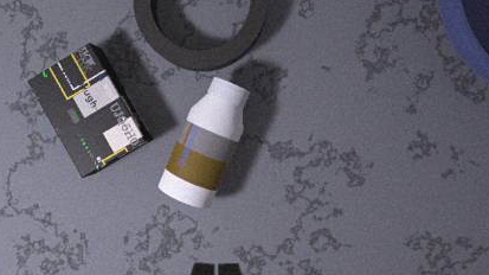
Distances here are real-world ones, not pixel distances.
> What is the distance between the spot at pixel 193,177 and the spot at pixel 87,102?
10.1 centimetres
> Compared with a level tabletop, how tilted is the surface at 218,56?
1°
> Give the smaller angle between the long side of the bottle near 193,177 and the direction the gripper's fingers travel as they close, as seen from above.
67°
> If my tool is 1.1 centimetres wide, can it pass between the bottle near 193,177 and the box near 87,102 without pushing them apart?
yes
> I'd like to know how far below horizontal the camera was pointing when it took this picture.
88°
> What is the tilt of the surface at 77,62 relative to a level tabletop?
0°
